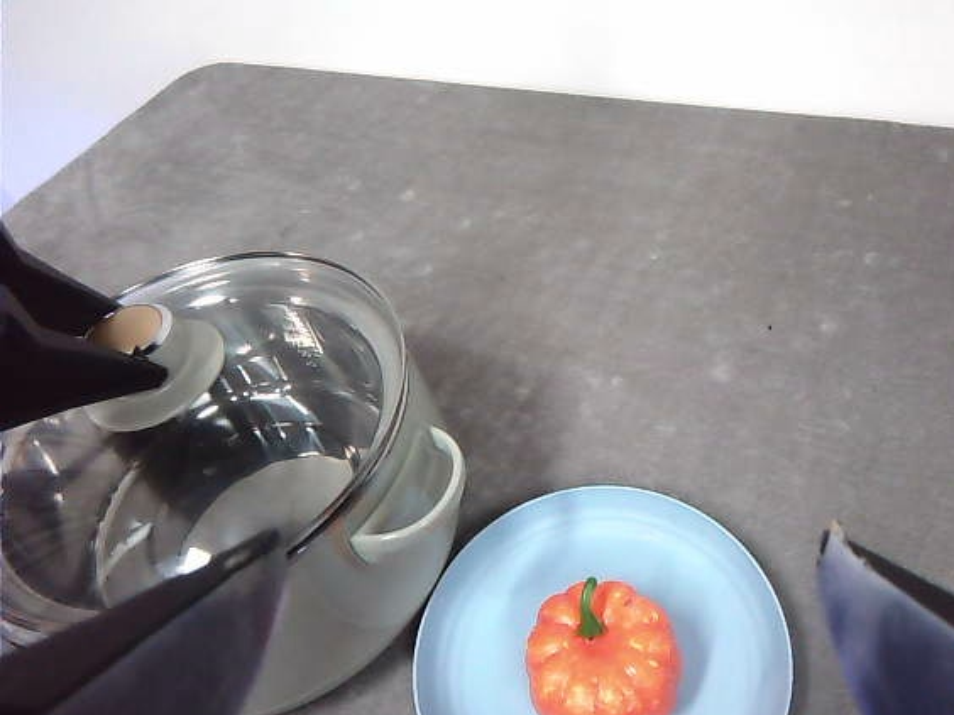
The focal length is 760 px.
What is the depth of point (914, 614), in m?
0.102
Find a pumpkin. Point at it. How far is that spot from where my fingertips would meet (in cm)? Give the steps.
Where the fingertips would meet: pixel (554, 550), depth ≈ 13.4 cm
Pumpkin: pixel (601, 663), depth ≈ 36.5 cm
Forward = object depth − fingertip depth = 36.5 − 13.4 = 23.1 cm
Right of the fingertips ≈ 2.2 cm
Down from the fingertips ≈ 9.9 cm
Distance = √(forward² + right² + down²) = √(23.1² + 2.2² + 9.9²) = 25.2 cm
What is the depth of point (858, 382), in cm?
52.0
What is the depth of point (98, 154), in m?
0.853
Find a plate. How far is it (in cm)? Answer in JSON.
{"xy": [728, 592], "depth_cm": 43.2}
